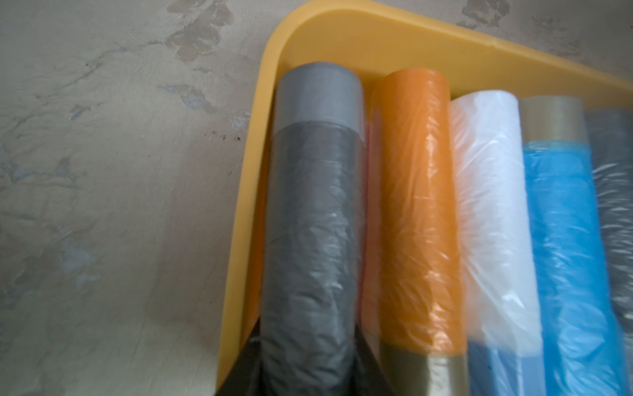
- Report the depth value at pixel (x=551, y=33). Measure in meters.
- Pixel (x=551, y=33) sits about 0.260 meters away.
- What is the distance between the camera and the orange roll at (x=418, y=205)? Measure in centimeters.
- About 10.0 centimeters.
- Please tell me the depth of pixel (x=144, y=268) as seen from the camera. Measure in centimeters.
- Somewhere near 14.3 centimeters.
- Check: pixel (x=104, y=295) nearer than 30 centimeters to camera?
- Yes.
